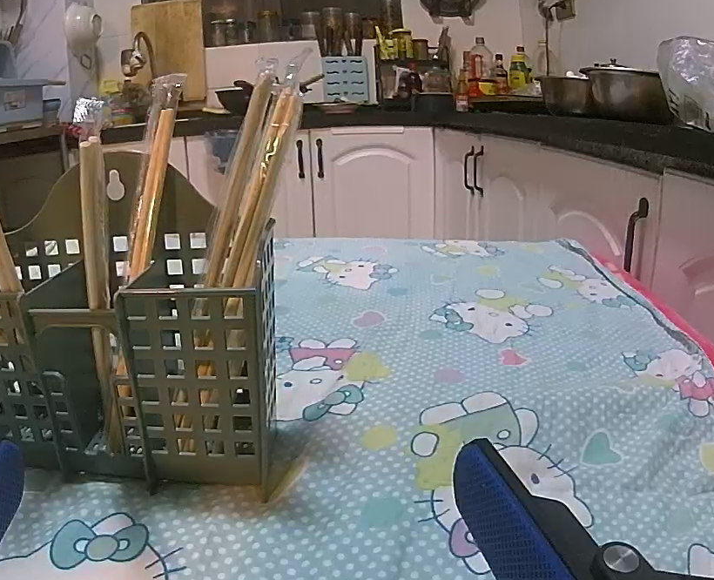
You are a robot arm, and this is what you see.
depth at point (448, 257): 65.1cm
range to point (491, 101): 129.6cm
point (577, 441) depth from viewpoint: 28.2cm
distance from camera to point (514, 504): 9.1cm
